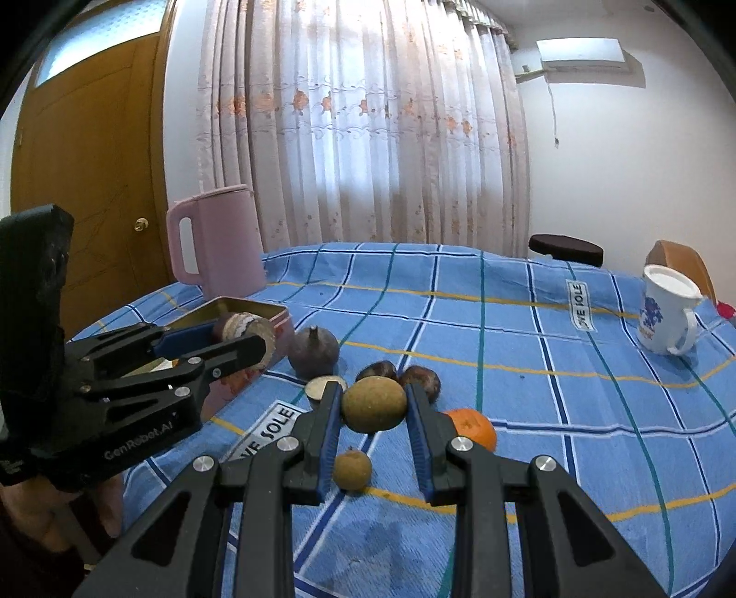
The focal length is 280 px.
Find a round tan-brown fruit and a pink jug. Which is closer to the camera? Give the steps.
Round tan-brown fruit: at (375, 404), depth ~ 10.6 cm
Pink jug: at (216, 239), depth ~ 45.0 cm
Compare the depths: 10.6 < 45.0
Answer: round tan-brown fruit
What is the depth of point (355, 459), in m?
0.157
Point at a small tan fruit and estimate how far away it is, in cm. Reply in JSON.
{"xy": [352, 469], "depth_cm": 15.2}
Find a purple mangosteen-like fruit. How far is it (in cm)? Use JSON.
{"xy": [315, 352], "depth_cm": 25.3}
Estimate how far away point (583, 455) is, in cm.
14.4
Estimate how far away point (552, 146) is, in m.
1.721
